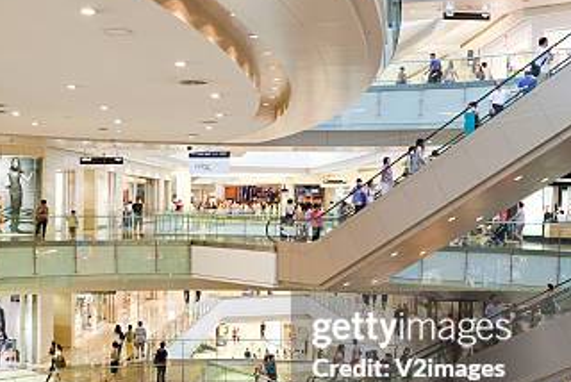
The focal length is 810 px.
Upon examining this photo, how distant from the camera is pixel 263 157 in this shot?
133 ft

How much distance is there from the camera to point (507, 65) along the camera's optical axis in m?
21.3

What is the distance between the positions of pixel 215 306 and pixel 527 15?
46.1 ft

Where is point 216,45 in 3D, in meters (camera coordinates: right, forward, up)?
(-0.69, 8.03, 1.44)

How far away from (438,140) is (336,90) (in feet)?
33.4

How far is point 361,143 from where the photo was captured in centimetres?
2317

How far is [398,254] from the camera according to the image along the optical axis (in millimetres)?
15825

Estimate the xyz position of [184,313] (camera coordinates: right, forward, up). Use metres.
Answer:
(-3.63, 28.70, -4.40)

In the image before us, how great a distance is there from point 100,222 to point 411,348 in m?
8.16

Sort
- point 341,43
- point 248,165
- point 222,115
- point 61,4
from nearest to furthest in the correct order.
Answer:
1. point 61,4
2. point 341,43
3. point 222,115
4. point 248,165

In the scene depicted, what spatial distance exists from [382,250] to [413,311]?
4770mm

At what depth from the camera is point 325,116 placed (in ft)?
50.5

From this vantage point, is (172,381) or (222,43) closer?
(222,43)

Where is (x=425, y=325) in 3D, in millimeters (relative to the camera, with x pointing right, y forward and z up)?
(3121, 18533, -3041)

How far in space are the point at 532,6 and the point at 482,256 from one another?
9767 mm

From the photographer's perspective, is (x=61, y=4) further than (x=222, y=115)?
No

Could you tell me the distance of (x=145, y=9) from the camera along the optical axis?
21.5ft

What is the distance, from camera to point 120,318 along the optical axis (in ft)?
105

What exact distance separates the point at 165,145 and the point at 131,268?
4910 millimetres

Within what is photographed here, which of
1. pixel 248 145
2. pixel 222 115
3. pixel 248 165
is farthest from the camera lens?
pixel 248 165

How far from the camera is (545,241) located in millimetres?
16370

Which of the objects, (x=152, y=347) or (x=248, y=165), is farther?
(x=248, y=165)

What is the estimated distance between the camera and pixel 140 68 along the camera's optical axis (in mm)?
9244
